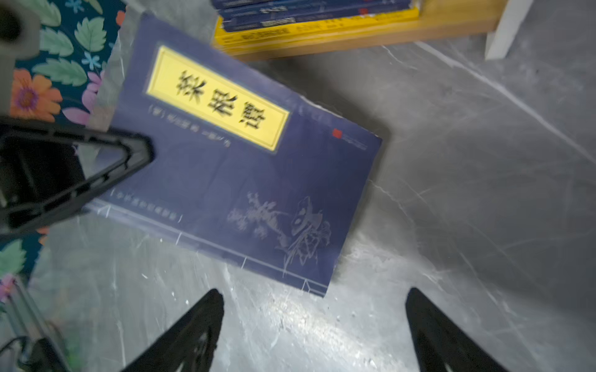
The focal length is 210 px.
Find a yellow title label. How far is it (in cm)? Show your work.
Pixel: (208, 112)
Edge pixels: (206, 120), (226, 79)
Apparent size = sqrt((226 - 206)^2 + (120 - 79)^2) = 46 px
Actual size: about 3.2 cm
Distance from the camera = focal length * actual size / apparent size = 210 * 3.2 / 46 = 14.6 cm
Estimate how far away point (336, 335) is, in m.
0.176
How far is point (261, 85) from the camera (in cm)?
15.5
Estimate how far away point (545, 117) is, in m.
0.147
